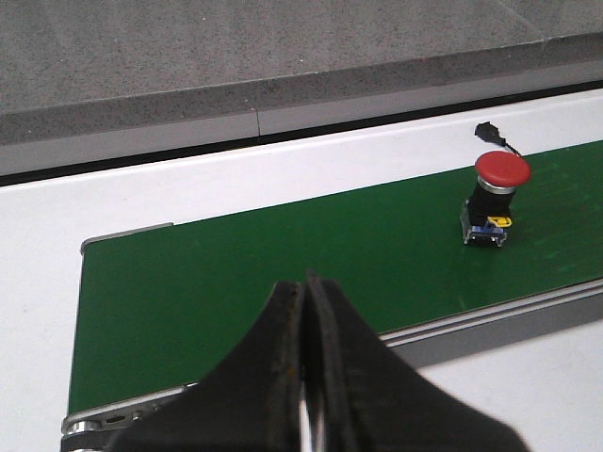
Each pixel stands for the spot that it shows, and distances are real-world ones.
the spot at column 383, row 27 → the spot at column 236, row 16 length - 8 inches
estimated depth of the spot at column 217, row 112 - 22 inches
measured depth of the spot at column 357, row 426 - 2 inches
